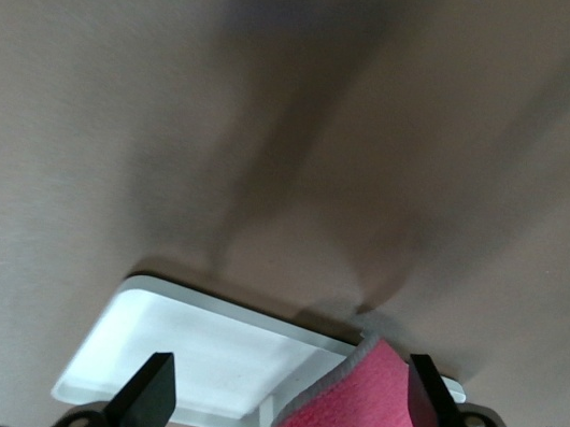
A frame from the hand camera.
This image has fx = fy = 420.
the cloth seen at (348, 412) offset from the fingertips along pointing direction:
0.9in
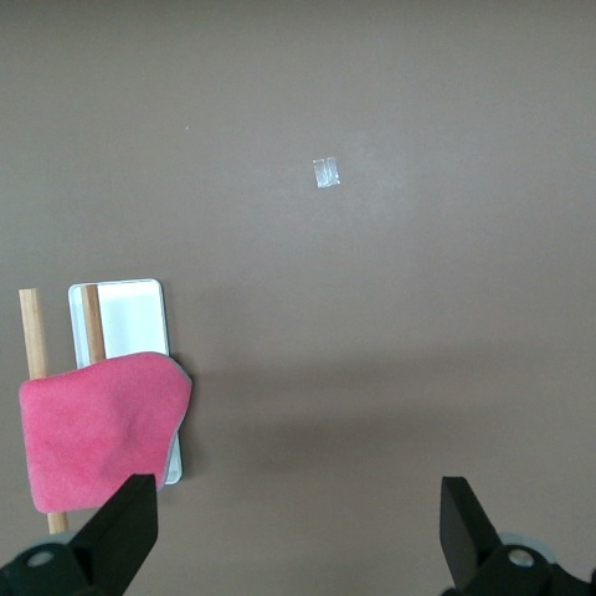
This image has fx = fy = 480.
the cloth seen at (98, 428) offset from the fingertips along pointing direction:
10.7in
